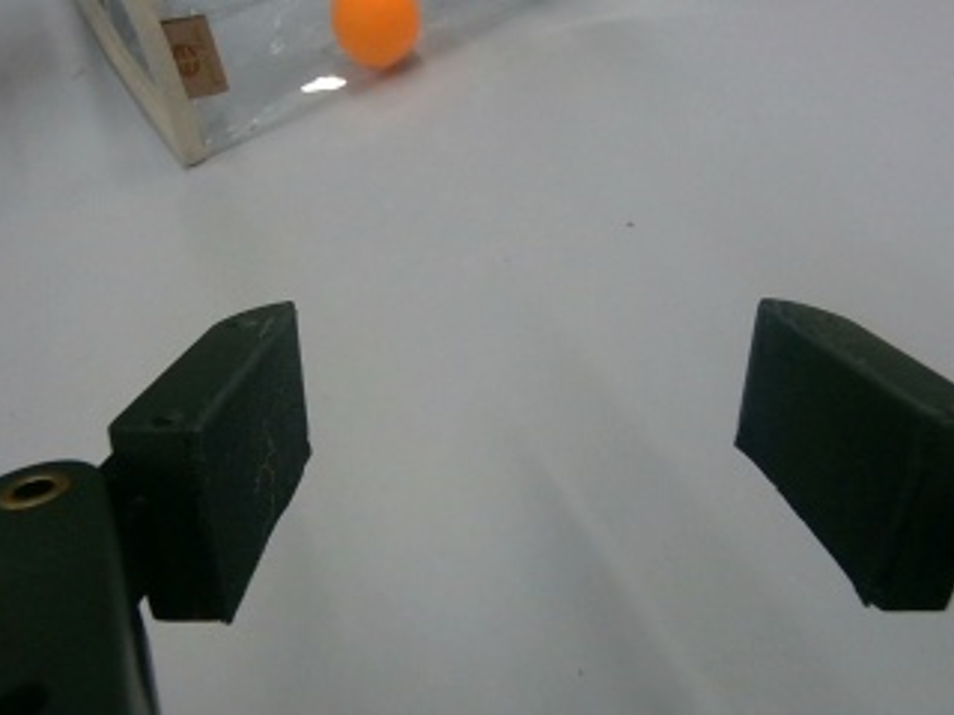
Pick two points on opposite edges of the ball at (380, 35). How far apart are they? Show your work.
True span ≈ 3.6 cm
Endpoints: (338, 35), (418, 35)
Span in pixels = 418 - 338 = 80 px
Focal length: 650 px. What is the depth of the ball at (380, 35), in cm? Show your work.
Depth = focal length × true span / span in pixels = 650 × 3.6 / 80 = 29.2 cm
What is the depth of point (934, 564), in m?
0.075
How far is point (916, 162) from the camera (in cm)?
23.7
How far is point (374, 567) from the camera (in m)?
0.181
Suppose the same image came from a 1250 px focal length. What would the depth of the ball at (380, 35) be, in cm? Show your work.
Depth = focal length × true span / span in pixels = 1250 × 3.6 / 80 = 56.2 cm
